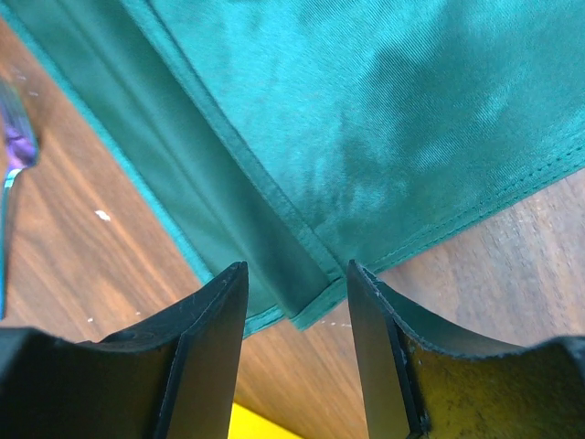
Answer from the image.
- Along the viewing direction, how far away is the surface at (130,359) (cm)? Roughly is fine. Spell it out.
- Five centimetres
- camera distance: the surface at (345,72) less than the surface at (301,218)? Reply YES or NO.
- YES
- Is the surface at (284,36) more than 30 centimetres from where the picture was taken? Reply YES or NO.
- NO
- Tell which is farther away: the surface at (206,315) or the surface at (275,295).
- The surface at (275,295)
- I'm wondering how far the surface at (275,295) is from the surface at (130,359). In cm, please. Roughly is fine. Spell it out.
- Thirteen centimetres
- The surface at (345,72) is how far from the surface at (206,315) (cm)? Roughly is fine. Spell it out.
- Ten centimetres
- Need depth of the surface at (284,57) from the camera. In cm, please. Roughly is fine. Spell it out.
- Fifteen centimetres
